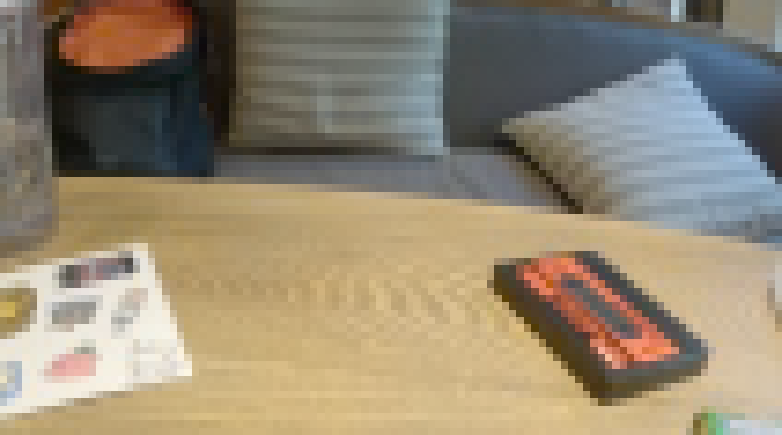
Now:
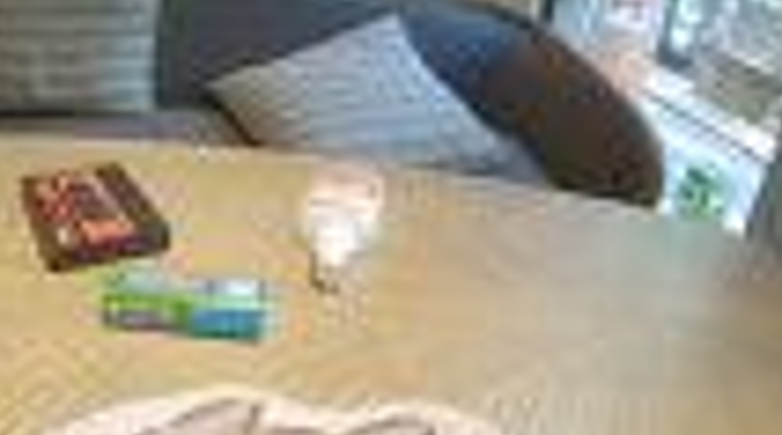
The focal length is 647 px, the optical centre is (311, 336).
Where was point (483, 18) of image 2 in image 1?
[755, 61]
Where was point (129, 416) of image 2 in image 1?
out of view
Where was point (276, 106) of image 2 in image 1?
[587, 156]
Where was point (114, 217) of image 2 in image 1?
[644, 329]
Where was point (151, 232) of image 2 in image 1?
[692, 353]
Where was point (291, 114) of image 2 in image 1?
[604, 165]
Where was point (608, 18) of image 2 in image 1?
out of view
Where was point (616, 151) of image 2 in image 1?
out of view
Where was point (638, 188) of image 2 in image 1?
out of view
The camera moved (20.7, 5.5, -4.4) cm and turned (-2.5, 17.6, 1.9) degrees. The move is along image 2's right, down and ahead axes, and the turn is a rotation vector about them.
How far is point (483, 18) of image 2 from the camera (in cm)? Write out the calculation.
Same point in image 1: (755, 61)
Lens distortion: too large to triangulate
Estimated depth ≈ 138.6 cm
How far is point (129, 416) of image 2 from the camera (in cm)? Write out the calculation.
Same point in image 1: out of view, so can't triangulate
Estimated depth ≈ 28.6 cm
